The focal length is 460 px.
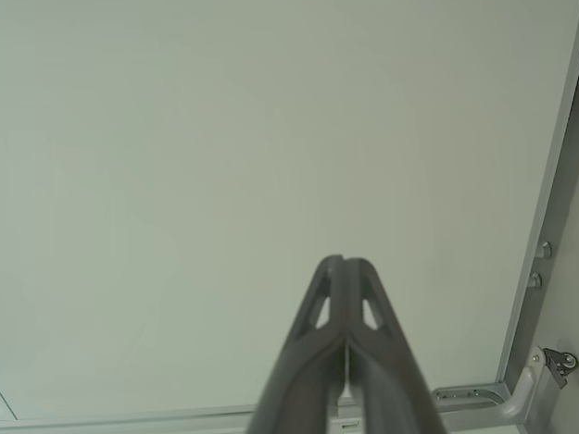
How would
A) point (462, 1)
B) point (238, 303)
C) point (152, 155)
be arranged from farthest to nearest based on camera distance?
point (238, 303), point (152, 155), point (462, 1)

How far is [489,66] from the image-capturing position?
2.280 feet

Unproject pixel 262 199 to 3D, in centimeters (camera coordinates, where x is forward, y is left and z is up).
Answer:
(82.3, 4.6, 3.1)

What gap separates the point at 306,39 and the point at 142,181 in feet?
1.206

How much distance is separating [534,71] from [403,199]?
29.7cm

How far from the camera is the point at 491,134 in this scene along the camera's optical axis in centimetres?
75.0

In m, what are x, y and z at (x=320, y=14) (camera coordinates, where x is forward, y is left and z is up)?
(0.672, -0.046, 0.297)

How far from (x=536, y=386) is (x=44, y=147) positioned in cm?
100.5

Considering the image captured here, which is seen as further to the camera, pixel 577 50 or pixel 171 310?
pixel 171 310

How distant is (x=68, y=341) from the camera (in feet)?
3.270

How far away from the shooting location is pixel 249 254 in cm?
88.0

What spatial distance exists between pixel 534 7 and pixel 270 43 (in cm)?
39.7

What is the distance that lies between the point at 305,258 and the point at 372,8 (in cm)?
45.2

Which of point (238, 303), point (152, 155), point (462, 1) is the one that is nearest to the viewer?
point (462, 1)

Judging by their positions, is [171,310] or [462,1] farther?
[171,310]

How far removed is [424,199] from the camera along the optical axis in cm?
81.4

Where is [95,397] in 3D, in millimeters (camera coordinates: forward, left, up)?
(1082, 449, -422)

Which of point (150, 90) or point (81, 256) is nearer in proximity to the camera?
point (150, 90)

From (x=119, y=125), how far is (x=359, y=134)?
39.2 centimetres

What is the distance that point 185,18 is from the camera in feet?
2.243

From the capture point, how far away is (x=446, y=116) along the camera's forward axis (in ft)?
2.417

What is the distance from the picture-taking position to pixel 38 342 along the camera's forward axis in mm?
1000

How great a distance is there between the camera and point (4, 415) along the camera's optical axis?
1.082 meters
